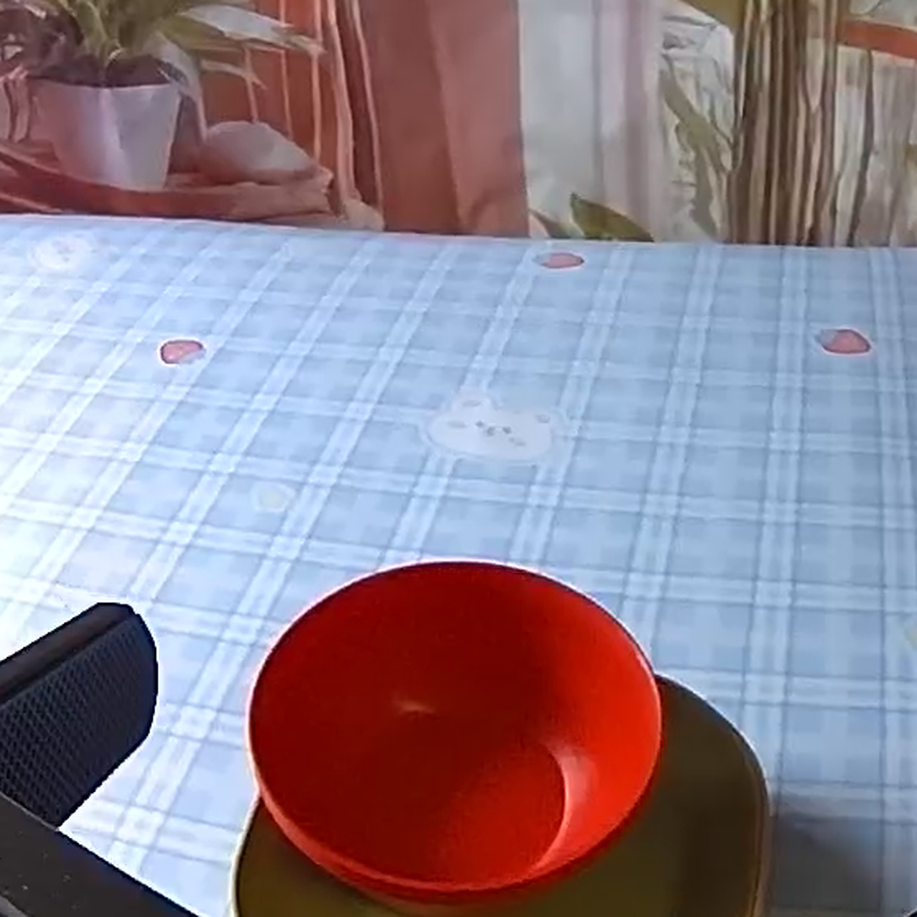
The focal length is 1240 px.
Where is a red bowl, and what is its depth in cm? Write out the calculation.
Location: (453, 728)
Edge pixels: (247, 734), (660, 734)
Span in pixels = 660 - 247 = 413 px
Actual span ≈ 11.6 cm
Distance = focal length · actual span / span in pixels = 1240 · 11.6 / 413 = 34.8 cm
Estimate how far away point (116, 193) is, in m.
0.97
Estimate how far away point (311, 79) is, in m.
0.88
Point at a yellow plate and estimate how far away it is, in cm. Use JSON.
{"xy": [682, 876], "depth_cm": 32.6}
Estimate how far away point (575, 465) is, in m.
0.57
